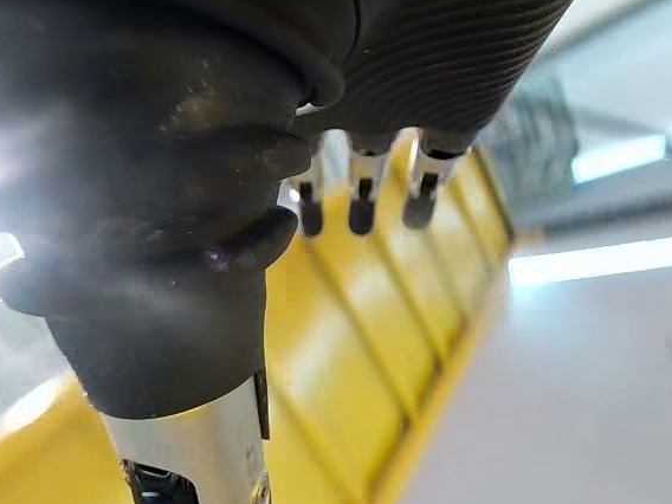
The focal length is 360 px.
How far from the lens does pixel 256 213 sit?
67 millimetres

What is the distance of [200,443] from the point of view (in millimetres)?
68

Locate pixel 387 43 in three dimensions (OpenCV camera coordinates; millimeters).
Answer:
(10, -41, 74)

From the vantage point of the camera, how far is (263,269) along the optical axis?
70mm

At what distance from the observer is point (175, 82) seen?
4.9cm

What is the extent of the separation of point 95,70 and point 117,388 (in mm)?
51

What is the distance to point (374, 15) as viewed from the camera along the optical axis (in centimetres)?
6.7

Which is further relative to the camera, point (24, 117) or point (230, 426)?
point (230, 426)

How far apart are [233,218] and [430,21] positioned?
51 millimetres

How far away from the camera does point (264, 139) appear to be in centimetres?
6.6

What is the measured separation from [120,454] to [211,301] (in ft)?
0.123

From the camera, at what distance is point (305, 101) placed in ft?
0.246

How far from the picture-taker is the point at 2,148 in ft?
0.149

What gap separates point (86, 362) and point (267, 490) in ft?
0.178

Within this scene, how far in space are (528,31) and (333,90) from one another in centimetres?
3.8

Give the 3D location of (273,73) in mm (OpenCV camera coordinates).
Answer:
(-11, -30, 62)

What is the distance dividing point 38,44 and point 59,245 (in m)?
0.026

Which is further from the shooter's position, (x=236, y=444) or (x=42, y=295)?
(x=236, y=444)

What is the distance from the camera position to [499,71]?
0.268 feet

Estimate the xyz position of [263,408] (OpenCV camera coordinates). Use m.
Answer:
(-0.016, 0.036, 0.079)
